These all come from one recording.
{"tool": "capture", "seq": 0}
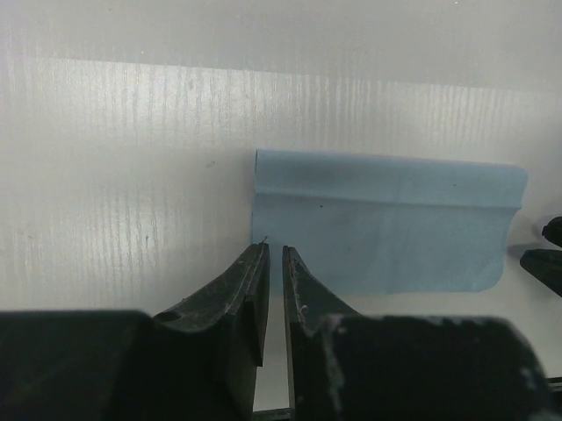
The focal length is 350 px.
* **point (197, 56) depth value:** 14 cm
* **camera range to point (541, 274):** 17 cm
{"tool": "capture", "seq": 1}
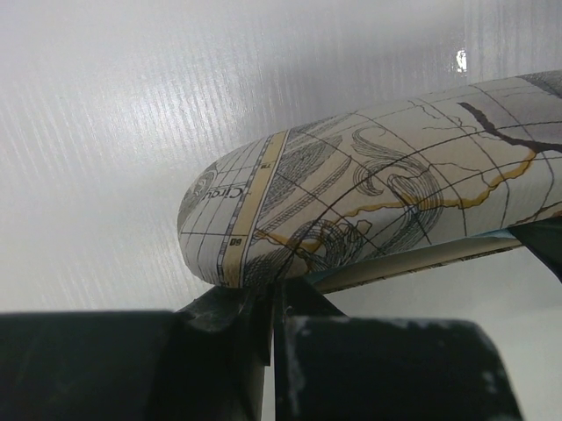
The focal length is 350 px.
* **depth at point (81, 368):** 3 cm
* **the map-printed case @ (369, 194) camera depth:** 9 cm
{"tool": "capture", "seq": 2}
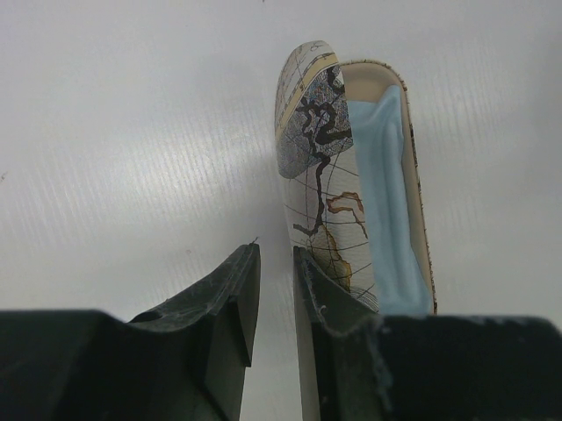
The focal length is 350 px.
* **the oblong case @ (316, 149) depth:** 12 cm
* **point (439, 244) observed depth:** 21 cm
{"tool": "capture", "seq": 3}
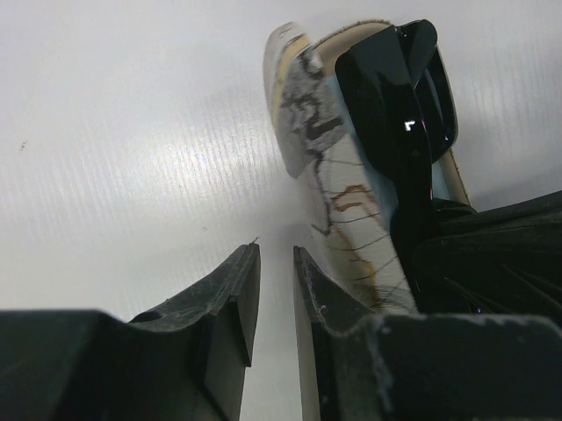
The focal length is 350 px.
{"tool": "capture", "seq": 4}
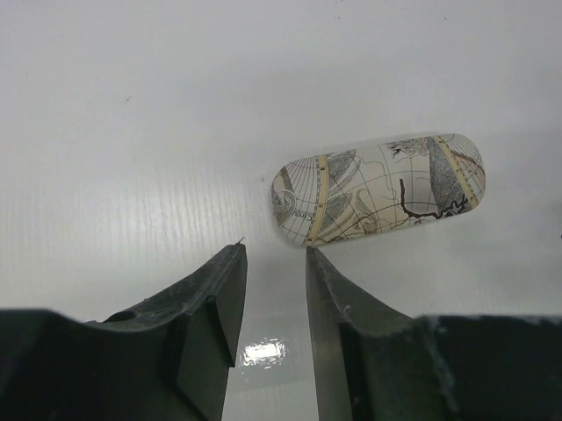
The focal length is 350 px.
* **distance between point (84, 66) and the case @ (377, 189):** 22 cm
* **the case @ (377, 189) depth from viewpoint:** 23 cm
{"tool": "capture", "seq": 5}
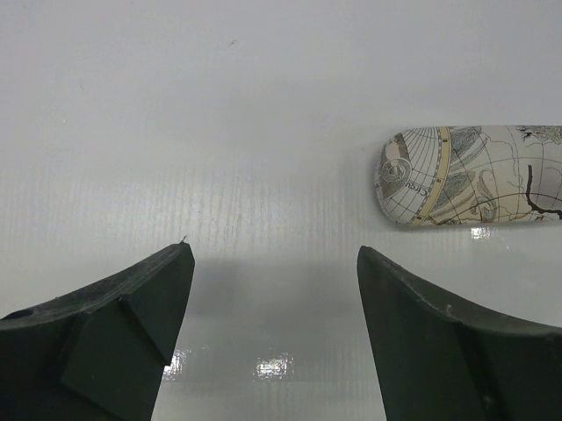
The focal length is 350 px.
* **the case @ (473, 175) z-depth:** 20 cm
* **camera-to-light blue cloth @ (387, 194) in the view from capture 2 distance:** 18 cm
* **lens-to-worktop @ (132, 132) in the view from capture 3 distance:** 19 cm
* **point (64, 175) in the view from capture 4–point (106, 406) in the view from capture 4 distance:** 23 cm
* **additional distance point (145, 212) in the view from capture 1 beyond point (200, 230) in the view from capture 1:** 5 cm
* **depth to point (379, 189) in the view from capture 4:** 23 cm
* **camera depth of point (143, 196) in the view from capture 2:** 20 cm
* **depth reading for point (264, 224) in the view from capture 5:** 21 cm
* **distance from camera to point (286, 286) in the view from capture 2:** 21 cm
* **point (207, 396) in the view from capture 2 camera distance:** 7 cm
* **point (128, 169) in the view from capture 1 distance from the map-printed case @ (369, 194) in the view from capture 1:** 11 cm
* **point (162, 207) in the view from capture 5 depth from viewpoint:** 21 cm
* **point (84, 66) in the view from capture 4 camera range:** 24 cm
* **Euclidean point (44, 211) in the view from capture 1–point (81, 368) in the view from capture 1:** 15 cm
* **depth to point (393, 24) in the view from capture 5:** 24 cm
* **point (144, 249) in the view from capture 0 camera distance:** 15 cm
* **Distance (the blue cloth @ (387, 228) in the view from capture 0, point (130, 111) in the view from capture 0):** 13 cm
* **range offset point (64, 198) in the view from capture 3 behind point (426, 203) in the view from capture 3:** 4 cm
